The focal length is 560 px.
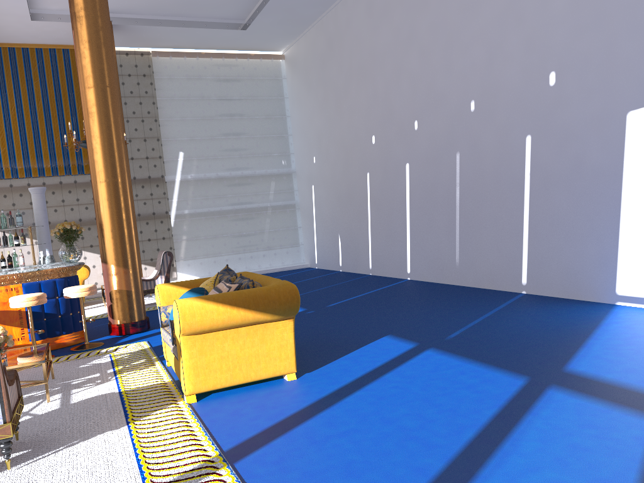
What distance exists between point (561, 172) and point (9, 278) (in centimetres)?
692

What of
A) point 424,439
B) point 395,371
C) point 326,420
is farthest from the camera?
point 395,371

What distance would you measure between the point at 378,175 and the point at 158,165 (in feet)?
19.5

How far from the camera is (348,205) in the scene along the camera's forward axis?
1254 centimetres

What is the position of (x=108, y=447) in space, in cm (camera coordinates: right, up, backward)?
(-146, -130, -362)

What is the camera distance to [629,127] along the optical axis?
606 centimetres

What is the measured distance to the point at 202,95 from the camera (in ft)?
46.3

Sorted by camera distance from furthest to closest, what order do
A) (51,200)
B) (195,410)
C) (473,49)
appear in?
1. (51,200)
2. (473,49)
3. (195,410)

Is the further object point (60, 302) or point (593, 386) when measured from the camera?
point (60, 302)

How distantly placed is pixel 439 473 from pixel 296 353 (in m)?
2.99

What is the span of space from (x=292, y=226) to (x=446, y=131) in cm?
699

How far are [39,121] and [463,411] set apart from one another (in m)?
12.3

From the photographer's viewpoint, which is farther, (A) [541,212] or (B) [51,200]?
(B) [51,200]

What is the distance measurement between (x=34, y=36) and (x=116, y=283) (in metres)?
7.67

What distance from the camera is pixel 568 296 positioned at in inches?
279

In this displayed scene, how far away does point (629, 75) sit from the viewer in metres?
5.98

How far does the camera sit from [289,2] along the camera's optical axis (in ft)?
38.3

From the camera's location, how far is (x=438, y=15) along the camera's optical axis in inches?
347

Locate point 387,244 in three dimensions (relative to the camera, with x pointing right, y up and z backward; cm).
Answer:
(107, 5, -1112)

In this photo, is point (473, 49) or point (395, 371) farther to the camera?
point (473, 49)

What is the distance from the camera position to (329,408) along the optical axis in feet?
13.0

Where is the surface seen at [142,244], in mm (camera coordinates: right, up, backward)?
(-4712, 61, -13721)

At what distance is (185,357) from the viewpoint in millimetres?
4369
